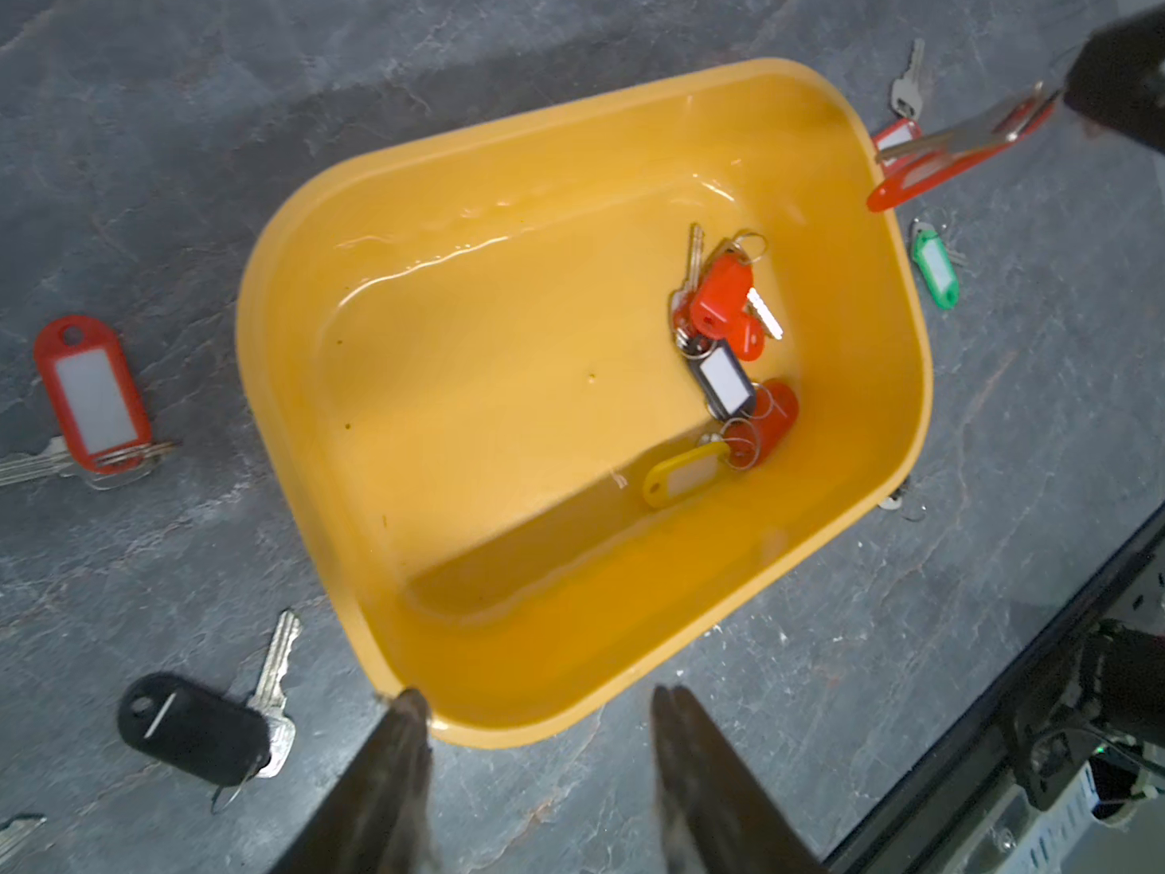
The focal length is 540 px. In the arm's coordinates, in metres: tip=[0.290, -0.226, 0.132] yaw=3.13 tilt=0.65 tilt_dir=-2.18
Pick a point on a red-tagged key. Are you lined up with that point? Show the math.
Red-tagged key: pixel (718, 300)
Where the gripper would land if lowered vertically: (418, 563)
Error right in the picture ≈ 0.135 m
Error up in the picture ≈ 0.105 m
Picture right, in the arm's axes = (cos(yaw), sin(yaw)) = (cos(3.13), sin(3.13)) = (-1.000, 0.012)
Picture up, in the arm's axes = (-sin(yaw), cos(yaw)) = (-0.012, -1.000)
Move = error right * picture right + error up * picture up = 0.135 * (-1.000, 0.012) + 0.105 * (-0.012, -1.000) = (-0.136, -0.103) m
Target = tip + move = (0.290, -0.226) + (-0.136, -0.103) = (0.154, -0.329) m
Distance to move = sqrt((-0.136)^2 + (-0.103)^2) = 0.171 m
Lined up (within 0.02 m)? 0.171 >= 0.02, so no
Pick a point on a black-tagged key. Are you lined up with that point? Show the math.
Black-tagged key: pixel (209, 735)
Where the gripper would land if lowered vertically: (418, 563)
Error right in the picture ≈ -0.069 m
Error up in the picture ≈ -0.048 m
Picture right, in the arm's axes = (cos(yaw), sin(yaw)) = (cos(3.13), sin(3.13)) = (-1.000, 0.012)
Picture up, in the arm's axes = (-sin(yaw), cos(yaw)) = (-0.012, -1.000)
Move = error right * picture right + error up * picture up = -0.069 * (-1.000, 0.012) + (-0.048) * (-0.012, -1.000) = (0.070, 0.047) m
Target = tip + move = (0.290, -0.226) + (0.070, 0.047) = (0.360, -0.179) m
Distance to move = sqrt(0.070^2 + 0.047^2) = 0.084 m
Lined up (within 0.02 m)? 0.084 >= 0.02, so no
